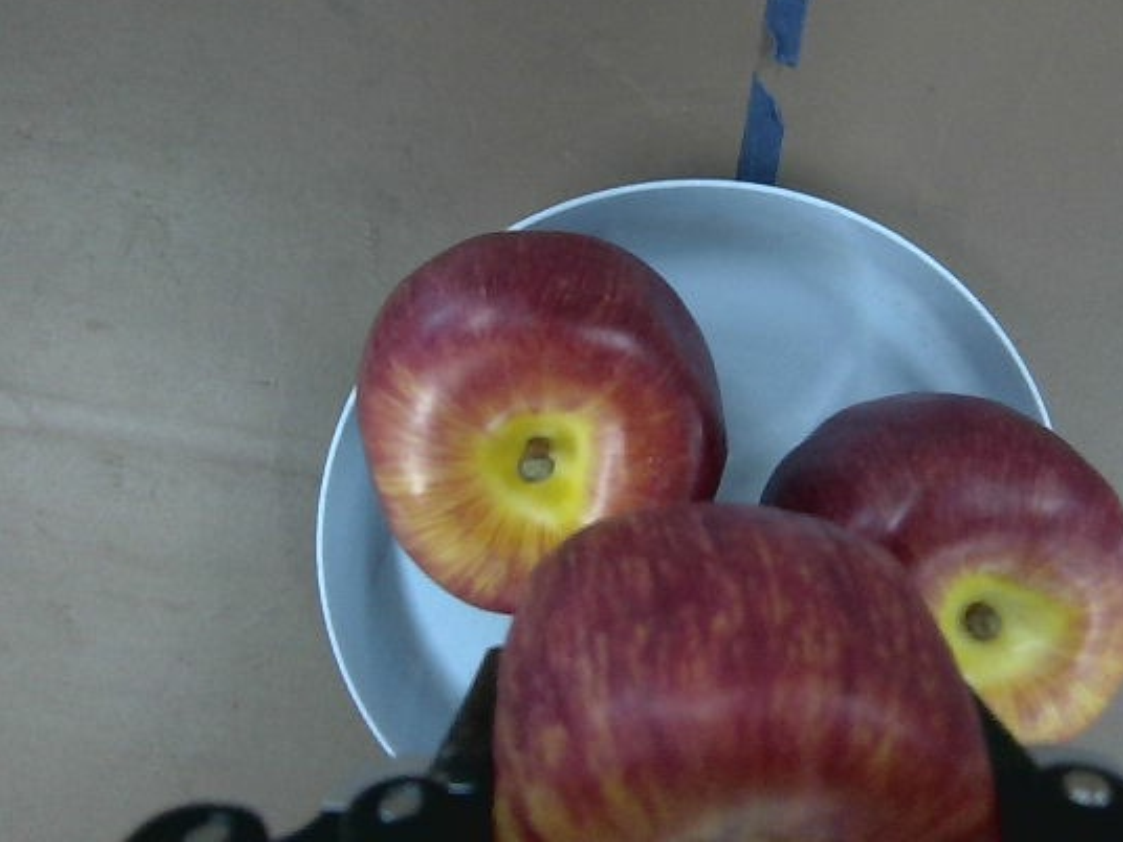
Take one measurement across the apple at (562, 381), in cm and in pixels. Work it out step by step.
Physical size: about 6.9 cm
Edge pixels: (376, 488), (687, 311)
Apparent size = sqrt((687 - 376)^2 + (488 - 311)^2) = 358 px
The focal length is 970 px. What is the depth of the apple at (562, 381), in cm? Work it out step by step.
Distance from the camera = focal length * physical size / apparent size = 970 * 6.9 / 358 = 18.7 cm
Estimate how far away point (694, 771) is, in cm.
11.5
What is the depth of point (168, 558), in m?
0.256
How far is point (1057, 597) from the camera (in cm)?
18.5
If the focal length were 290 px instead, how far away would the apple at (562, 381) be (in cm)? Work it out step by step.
Distance from the camera = focal length * physical size / apparent size = 290 * 6.9 / 358 = 5.6 cm
